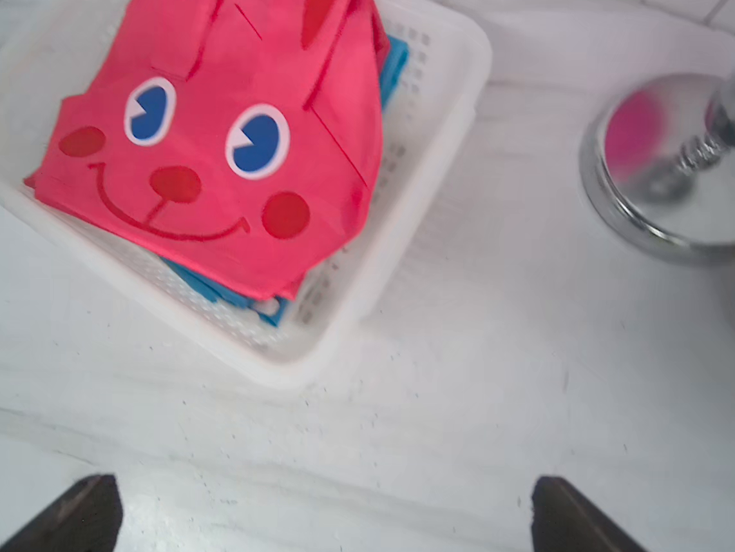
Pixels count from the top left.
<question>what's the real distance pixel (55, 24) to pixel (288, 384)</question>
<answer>Around 14.1 in.</answer>
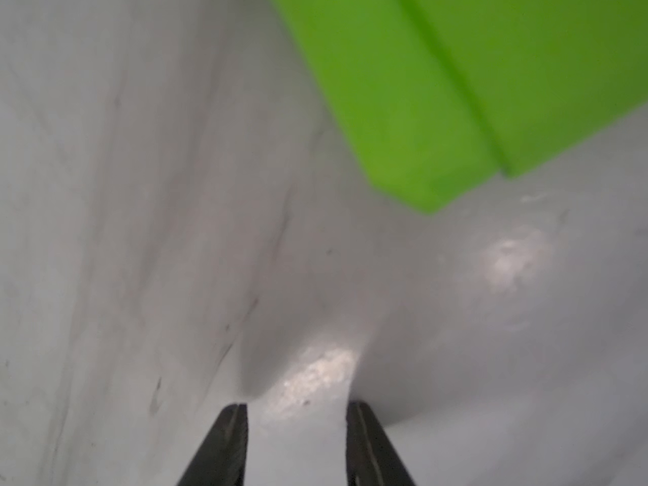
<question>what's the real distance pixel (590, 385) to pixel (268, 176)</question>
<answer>Around 3.4 in.</answer>
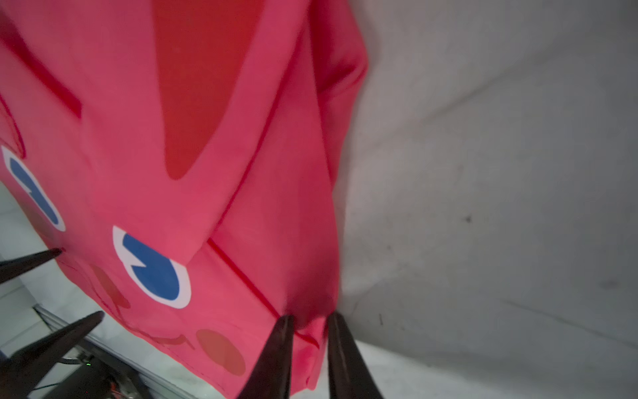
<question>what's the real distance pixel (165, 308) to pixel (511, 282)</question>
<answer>Around 7.4 in.</answer>
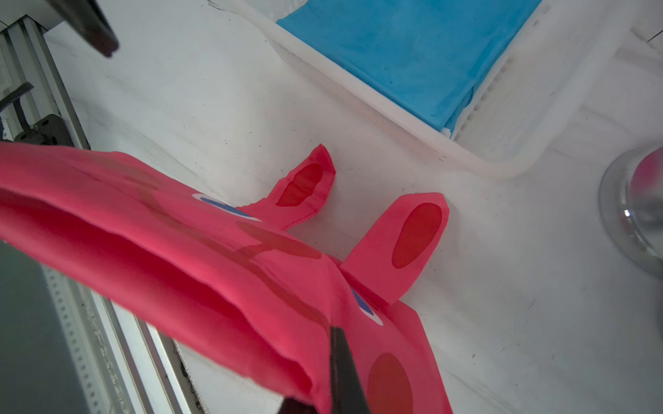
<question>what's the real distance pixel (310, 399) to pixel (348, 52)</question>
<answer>Around 11.5 in.</answer>
